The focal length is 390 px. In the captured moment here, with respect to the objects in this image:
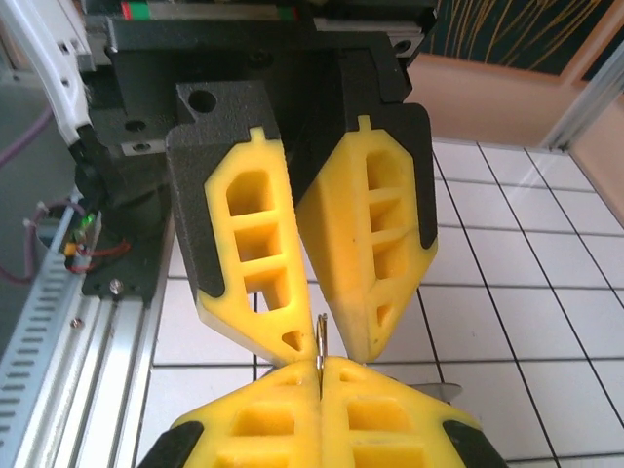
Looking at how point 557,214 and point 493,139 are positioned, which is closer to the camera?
point 557,214

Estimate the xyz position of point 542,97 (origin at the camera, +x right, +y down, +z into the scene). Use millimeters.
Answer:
(441, -267, 728)

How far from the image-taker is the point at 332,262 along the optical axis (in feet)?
0.385

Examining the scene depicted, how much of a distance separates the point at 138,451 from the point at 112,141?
0.311m

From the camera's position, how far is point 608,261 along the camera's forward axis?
1.884 ft

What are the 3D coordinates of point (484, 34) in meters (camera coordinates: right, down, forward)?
(0.283, -0.334, 0.626)

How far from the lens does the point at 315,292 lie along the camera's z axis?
0.447 m

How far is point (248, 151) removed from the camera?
0.294 ft

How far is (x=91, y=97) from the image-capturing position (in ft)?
0.331

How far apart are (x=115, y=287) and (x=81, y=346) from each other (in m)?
0.065

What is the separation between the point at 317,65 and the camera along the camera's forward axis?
10.4 cm

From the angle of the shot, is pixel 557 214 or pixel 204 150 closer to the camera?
pixel 204 150

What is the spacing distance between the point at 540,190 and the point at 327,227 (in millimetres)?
666

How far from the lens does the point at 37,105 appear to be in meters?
0.553

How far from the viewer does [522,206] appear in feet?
2.029

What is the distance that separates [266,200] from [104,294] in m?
0.369

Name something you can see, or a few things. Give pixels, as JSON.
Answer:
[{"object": "keyring", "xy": [319, 336]}]

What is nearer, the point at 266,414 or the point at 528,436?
the point at 266,414
